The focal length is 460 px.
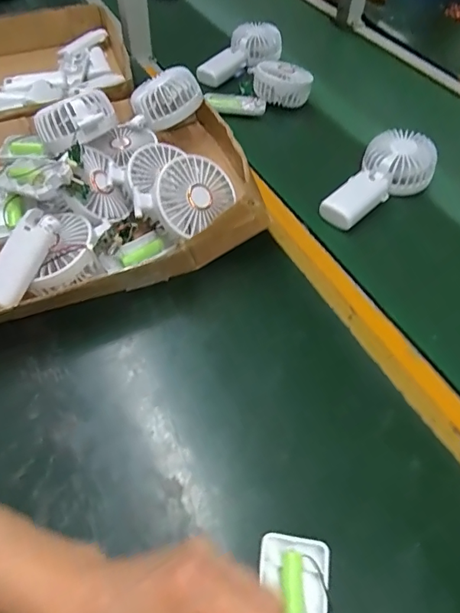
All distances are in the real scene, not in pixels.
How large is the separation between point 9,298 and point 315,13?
97.9cm

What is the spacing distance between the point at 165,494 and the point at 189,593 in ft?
0.44

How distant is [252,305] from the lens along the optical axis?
46.3 centimetres

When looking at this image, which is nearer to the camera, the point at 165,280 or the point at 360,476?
the point at 360,476

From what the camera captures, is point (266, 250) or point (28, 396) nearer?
point (28, 396)

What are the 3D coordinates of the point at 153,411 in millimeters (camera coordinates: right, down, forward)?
(-65, 89, 392)

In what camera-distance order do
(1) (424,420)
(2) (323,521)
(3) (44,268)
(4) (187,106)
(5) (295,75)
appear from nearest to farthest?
(2) (323,521), (1) (424,420), (3) (44,268), (4) (187,106), (5) (295,75)

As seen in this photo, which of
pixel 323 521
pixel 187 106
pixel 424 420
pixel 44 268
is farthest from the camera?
pixel 187 106

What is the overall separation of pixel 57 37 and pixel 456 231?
77.7 centimetres

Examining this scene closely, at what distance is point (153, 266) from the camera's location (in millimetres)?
436

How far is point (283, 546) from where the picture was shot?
317mm

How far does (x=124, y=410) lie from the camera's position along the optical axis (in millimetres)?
391

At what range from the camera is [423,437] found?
37.0 centimetres

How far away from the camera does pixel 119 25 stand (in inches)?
31.32

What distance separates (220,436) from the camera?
0.38m

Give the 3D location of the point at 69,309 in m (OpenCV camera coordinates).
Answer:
(-0.157, 0.003, 0.451)

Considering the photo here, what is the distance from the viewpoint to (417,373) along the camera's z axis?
409mm

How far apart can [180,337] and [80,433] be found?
0.12 metres

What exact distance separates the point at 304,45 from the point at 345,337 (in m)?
0.87

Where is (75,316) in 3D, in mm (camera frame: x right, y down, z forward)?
(-151, 10, 451)

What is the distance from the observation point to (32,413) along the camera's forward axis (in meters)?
0.39

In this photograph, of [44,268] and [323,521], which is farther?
[44,268]

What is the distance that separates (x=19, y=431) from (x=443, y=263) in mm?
544
